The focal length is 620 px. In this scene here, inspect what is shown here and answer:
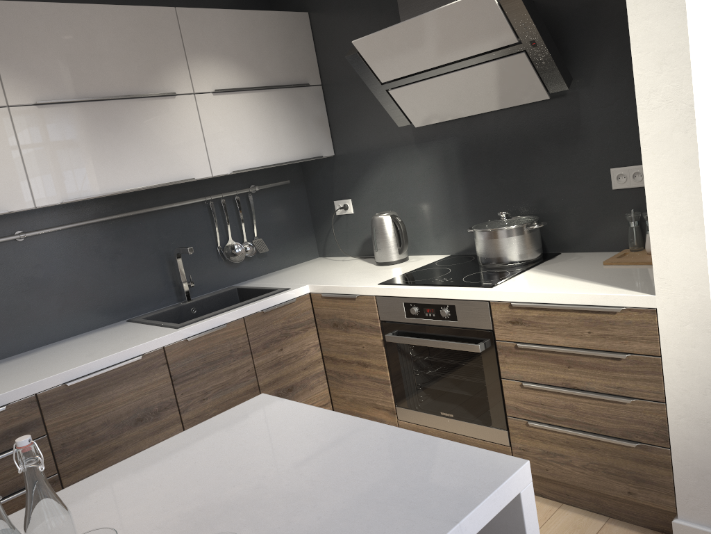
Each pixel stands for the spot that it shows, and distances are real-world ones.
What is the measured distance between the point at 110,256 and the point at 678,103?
2.47 m

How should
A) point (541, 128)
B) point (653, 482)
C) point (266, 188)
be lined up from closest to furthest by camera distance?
point (653, 482) → point (541, 128) → point (266, 188)

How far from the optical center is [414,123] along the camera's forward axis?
298 cm

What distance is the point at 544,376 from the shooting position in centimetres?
221

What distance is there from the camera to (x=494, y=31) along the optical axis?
234 cm

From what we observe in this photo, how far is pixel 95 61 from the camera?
2.61 meters

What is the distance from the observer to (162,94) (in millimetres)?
2808

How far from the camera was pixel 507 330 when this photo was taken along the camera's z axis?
2275 mm

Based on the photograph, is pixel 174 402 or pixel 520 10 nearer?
pixel 520 10

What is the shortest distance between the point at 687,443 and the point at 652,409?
5.4 inches

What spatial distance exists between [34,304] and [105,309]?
1.04 feet

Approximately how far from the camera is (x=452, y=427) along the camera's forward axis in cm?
260

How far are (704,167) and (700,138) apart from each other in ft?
0.27

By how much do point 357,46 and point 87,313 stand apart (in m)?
1.75

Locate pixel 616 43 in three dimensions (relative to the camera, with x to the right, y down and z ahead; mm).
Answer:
(988, -844, 2328)

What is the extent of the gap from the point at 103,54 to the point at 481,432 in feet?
7.36

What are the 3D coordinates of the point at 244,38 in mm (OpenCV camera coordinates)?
(-563, -1159, 3128)

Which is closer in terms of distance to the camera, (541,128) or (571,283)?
(571,283)

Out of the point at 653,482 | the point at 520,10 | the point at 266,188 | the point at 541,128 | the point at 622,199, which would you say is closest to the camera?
the point at 653,482

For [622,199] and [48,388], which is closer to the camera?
[48,388]

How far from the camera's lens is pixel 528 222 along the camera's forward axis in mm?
2547

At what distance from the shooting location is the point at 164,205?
3.12 m

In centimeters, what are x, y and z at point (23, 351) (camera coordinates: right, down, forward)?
(-146, 37, 271)
